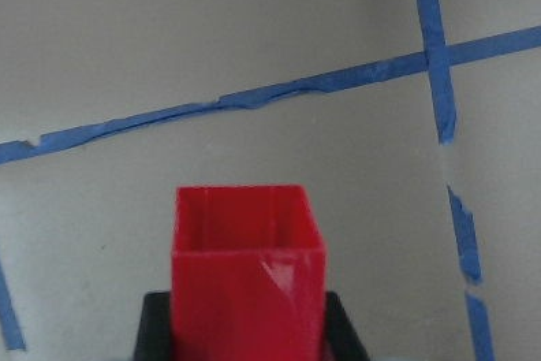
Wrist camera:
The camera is 29.4 centimeters above the table.
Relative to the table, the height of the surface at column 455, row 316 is 0.0 centimeters.
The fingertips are 14.8 centimeters off the table.
